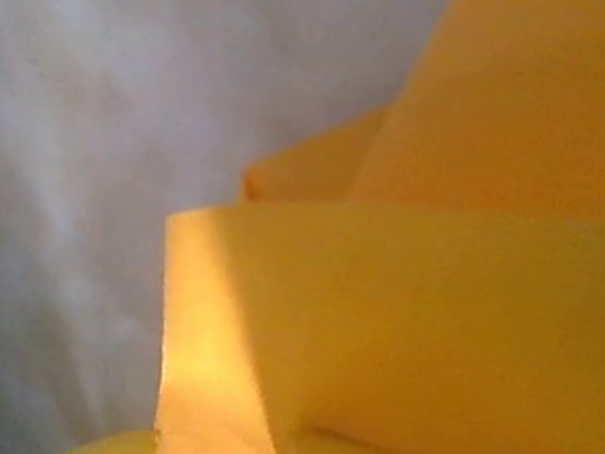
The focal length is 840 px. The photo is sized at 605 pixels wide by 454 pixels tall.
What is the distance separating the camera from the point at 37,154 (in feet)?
0.43

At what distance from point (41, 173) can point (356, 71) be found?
0.07 metres

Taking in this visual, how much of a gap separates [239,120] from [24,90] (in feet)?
0.16

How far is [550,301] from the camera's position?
0.07m

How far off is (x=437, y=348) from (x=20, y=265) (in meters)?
0.09

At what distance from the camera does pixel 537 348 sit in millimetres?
75

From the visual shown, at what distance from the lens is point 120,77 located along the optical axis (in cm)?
11.3

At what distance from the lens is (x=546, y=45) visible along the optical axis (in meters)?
0.07

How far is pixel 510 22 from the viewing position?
7.2 cm

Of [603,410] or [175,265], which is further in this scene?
[175,265]

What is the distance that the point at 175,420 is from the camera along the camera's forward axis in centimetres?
10.9

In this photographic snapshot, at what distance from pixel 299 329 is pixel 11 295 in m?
0.08

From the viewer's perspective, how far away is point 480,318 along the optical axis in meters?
0.08

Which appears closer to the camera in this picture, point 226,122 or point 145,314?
point 226,122

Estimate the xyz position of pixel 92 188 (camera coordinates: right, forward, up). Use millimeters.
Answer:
(-32, 124, 6)

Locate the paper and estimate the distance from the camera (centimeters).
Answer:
(565, 342), 7.3 centimeters

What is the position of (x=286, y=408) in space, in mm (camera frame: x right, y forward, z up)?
(-2, 93, -19)

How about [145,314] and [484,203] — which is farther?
[145,314]
